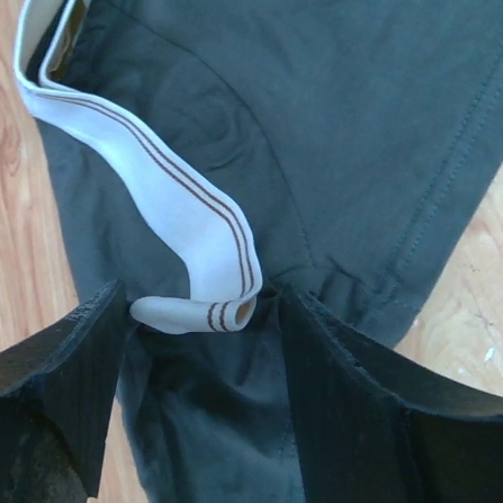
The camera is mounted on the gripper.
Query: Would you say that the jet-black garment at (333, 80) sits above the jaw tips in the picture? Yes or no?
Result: Yes.
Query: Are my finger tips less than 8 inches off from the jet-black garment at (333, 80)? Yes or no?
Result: Yes.
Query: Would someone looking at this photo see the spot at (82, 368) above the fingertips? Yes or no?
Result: No.
